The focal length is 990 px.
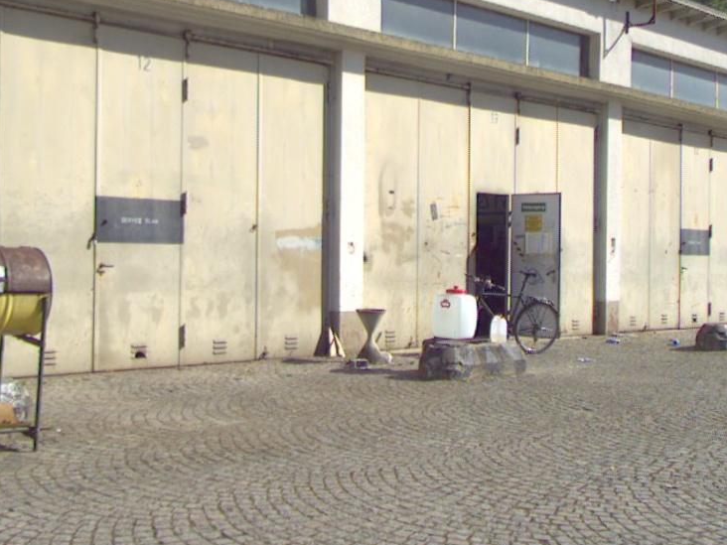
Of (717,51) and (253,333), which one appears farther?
(717,51)

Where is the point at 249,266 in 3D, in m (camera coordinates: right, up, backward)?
(-1.34, 0.07, -11.44)

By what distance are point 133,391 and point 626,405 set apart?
4513 mm

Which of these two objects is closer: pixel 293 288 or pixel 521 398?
pixel 521 398

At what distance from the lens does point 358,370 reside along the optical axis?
10.9 metres

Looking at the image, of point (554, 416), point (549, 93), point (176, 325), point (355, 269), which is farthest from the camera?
point (549, 93)

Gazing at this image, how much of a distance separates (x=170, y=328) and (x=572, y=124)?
26.5 feet

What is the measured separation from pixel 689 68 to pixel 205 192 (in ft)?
36.6

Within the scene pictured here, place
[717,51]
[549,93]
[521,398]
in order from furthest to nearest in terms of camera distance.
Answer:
[717,51], [549,93], [521,398]

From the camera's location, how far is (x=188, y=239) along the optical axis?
1088 centimetres

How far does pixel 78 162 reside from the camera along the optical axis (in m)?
9.91

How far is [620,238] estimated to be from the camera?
16.7 metres

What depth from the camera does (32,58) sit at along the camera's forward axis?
9508 mm

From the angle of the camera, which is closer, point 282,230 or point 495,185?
point 282,230

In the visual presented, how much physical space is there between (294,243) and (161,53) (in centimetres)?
274

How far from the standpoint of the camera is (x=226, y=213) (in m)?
11.2

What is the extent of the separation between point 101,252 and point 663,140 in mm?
11385

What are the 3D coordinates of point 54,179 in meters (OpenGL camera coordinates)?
(-3.13, 0.90, -9.72)

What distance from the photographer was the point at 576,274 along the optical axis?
1610cm

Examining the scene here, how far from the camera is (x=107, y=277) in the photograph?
10152 millimetres

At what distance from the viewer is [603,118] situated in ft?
54.2

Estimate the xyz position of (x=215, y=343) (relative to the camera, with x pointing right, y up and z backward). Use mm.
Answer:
(-1707, -782, -11147)

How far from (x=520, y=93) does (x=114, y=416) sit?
915 centimetres
